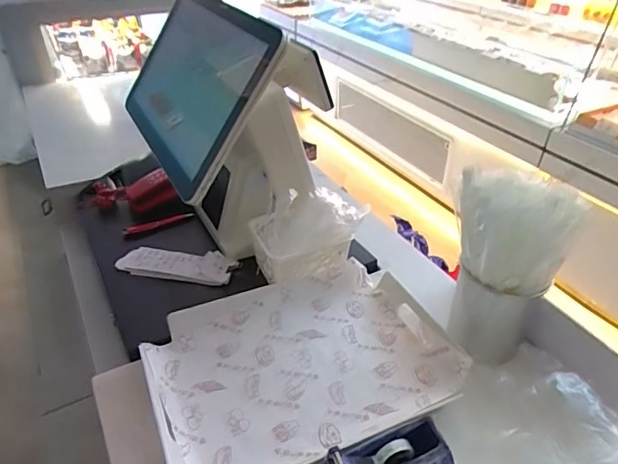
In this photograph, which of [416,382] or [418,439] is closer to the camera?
[418,439]

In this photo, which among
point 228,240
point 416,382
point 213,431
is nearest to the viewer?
point 213,431

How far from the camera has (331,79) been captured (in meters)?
2.839

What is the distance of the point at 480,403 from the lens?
0.591m

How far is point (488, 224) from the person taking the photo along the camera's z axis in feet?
1.811

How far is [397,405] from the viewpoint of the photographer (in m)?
0.602

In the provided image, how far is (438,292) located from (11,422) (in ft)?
4.717

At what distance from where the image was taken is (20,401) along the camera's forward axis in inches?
61.36

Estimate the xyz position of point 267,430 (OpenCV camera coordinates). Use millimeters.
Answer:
(-50, 237, 571)

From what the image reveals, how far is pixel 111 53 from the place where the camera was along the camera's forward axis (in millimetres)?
1862

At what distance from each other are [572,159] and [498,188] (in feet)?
5.004

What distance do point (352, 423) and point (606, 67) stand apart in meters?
1.779

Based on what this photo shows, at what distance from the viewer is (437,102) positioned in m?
2.301

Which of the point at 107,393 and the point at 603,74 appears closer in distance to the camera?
the point at 107,393

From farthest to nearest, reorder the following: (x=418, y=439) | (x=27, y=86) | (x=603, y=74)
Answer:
1. (x=603, y=74)
2. (x=27, y=86)
3. (x=418, y=439)

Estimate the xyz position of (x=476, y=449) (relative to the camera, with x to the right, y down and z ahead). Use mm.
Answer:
(194, 252, 555)

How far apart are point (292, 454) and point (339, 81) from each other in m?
2.512

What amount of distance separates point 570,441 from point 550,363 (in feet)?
0.340

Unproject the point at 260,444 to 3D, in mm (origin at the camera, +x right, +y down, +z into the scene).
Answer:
(-57, 247, 556)

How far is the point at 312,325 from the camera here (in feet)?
2.324

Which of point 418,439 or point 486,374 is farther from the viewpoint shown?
point 486,374

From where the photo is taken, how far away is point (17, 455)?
145.3 centimetres

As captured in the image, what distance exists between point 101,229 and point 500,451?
0.748m
